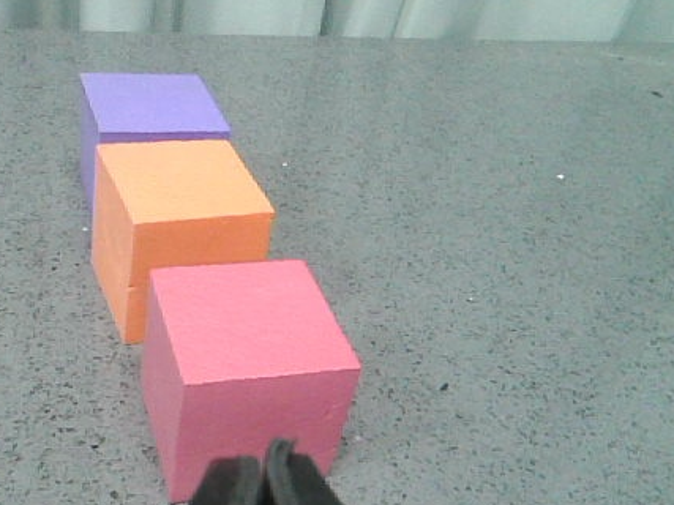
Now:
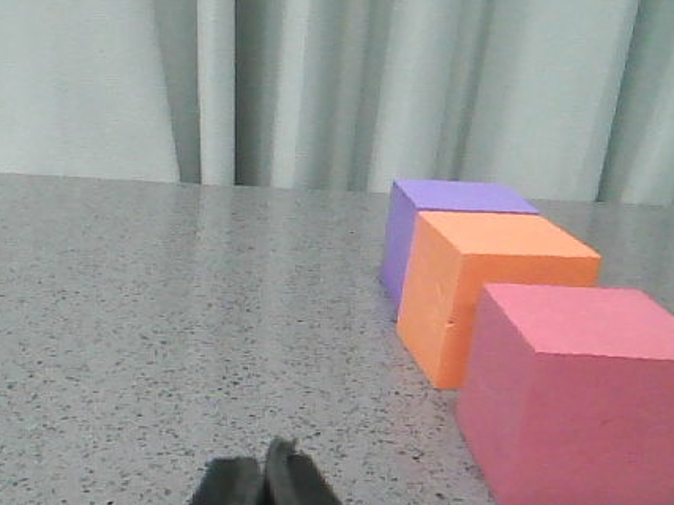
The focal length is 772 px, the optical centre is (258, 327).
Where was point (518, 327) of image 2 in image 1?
[173, 344]
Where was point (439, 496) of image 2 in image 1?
[113, 495]
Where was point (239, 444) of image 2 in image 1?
out of view
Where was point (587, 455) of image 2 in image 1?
[243, 452]
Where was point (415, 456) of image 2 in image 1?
[95, 445]
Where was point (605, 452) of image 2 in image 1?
[258, 447]
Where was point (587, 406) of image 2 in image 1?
[238, 417]
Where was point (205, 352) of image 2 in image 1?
out of view
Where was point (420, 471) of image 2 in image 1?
[98, 464]
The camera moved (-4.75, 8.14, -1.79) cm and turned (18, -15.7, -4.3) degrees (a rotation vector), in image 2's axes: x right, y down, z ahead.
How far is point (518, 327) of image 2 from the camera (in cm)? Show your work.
Same point in image 1: (173, 344)
Lens distortion: small
Without the rotation = (173, 344) rotated by (-18, 15.7, 4.3) degrees = (378, 601)
Parallax in y = 601 - 327 = 274 px
Pixels from centre = 601 - 327 = 274 px
Depth = (focal length · move down - pixels from centre · move ahead) / parallax = (772 · 8.14 - 274 · (-1.79)) / 274 = (6284.08 - (-490.46)) / 274 = 6774.54 / 274 = 24.7 cm
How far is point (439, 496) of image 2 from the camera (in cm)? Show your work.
Same point in image 1: (113, 495)
Lens distortion: small
Without the rotation = (113, 495) rotated by (-18, 15.7, 4.3) degrees = (300, 768)
Parallax in y = 768 - 496 = 272 px
Pixels from centre = 768 - 327 = 441 px
Depth = (focal length · move down - pixels from centre · move ahead) / parallax = (772 · 8.14 - 441 · (-1.79)) / 272 = (6284.08 - (-789.39)) / 272 = 7073.47 / 272 = 26.0 cm
